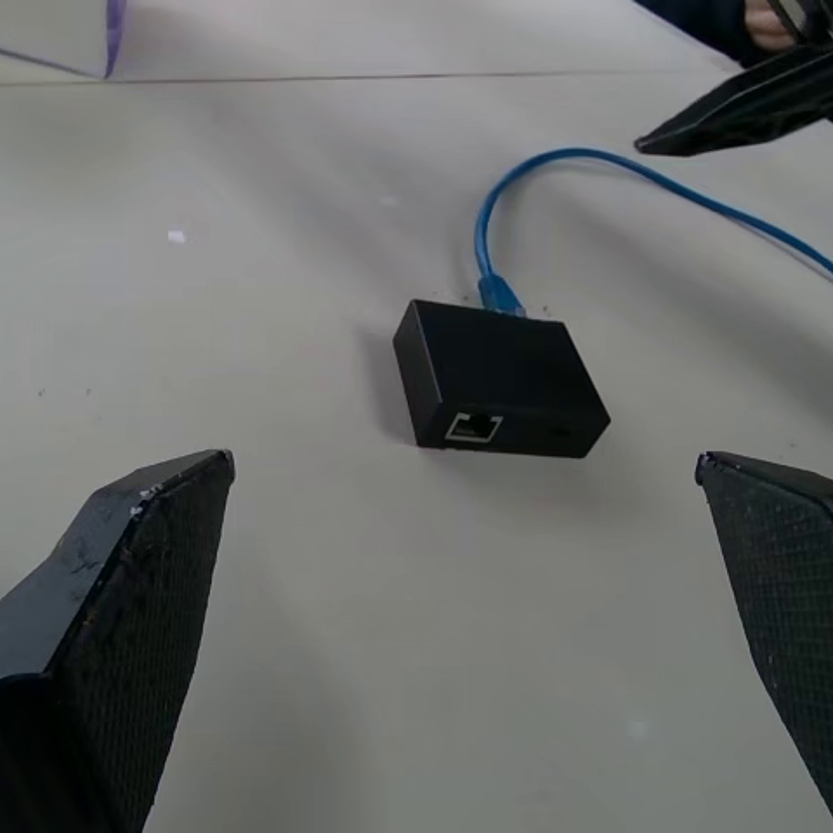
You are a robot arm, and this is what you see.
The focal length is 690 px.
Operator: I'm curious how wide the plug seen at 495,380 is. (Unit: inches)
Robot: 2.3 in
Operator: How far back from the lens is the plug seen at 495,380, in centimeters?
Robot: 19.8 cm
